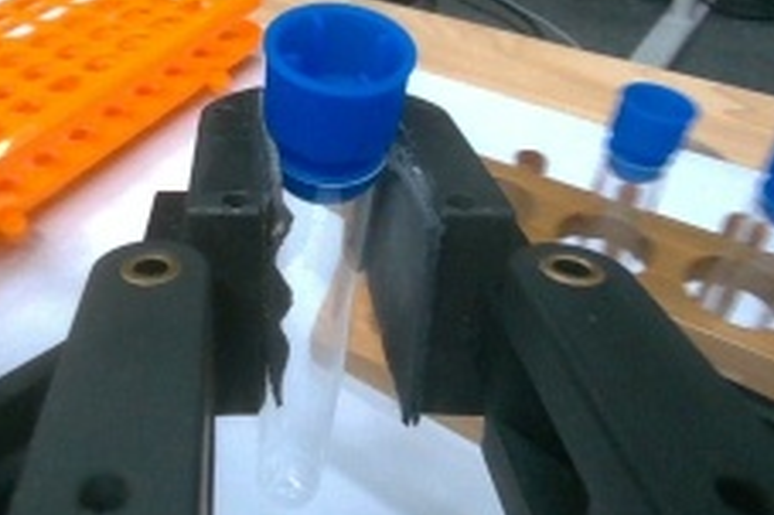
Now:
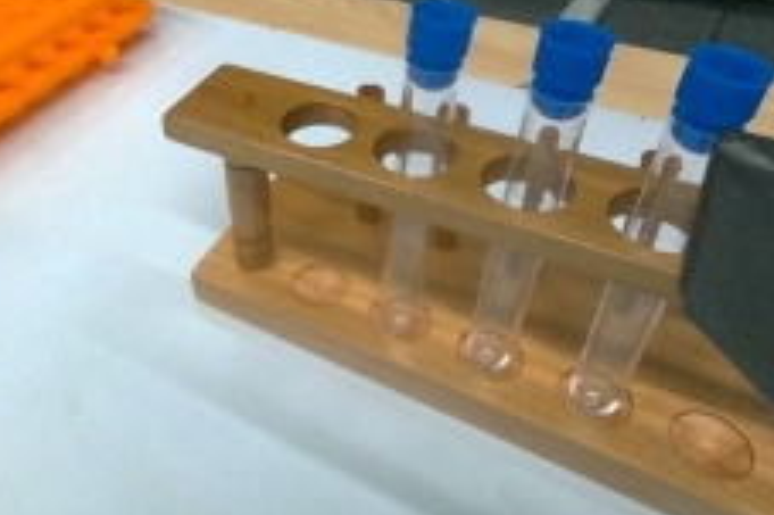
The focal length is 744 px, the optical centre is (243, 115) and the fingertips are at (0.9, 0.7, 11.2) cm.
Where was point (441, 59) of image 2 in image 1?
[652, 154]
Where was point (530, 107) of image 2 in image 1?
[754, 210]
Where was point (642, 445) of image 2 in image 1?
out of view
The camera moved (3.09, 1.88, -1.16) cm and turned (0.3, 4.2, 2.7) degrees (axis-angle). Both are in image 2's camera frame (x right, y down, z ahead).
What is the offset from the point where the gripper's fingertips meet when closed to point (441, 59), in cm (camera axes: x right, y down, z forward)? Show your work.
In image 1: (652, 154)
Lens distortion: small
Corrected for the turn = (652, 154) rotated by (-0.3, -4.2, -2.7) degrees = (585, 139)
Disparity in x = 585 - 441 = 144 px
Pixels from centre = 585 - 243 = 342 px
Depth = (focal length * move right - pixels from centre * move ahead) / disparity = (744 * 3.09 - 342 * (-1.16)) / 144 = (2298.96 - (-396.72)) / 144 = 2695.68 / 144 = 18.7 cm
Right of the camera = (x - centre x) * depth / focal length = (441 - 243) * 18.7 / 744 = 5.0 cm
Down from the camera = (y - centre y) * depth / focal length = (59 - 115) * 18.7 / 744 = -1.4 cm
Offset = (right, down, depth) - fingertips = (5.0, -1.4, 18.7) - (0.9, 0.7, 11.2) = (4.1, -2.1, 7.5) cm
Is that point where the fingertips would close? no
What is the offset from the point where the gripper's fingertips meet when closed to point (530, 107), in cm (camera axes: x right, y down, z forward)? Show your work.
In image 1: (754, 210)
Lens distortion: small
Corrected for the turn = (754, 210) rotated by (-0.3, -4.2, -2.7) degrees = (681, 188)
Disparity in x = 681 - 530 = 151 px
Pixels from centre = 681 - 243 = 438 px
Depth = (focal length * move right - pixels from centre * move ahead) / disparity = (744 * 3.09 - 438 * (-1.16)) / 151 = (2298.96 - (-508.08)) / 151 = 2807.04 / 151 = 18.6 cm
Right of the camera = (x - centre x) * depth / focal length = (530 - 243) * 18.6 / 744 = 7.2 cm
Down from the camera = (y - centre y) * depth / focal length = (107 - 115) * 18.6 / 744 = -0.2 cm
Offset = (right, down, depth) - fingertips = (7.2, -0.2, 18.6) - (0.9, 0.7, 11.2) = (6.3, -0.9, 7.4) cm
Is that point where the fingertips would close? no
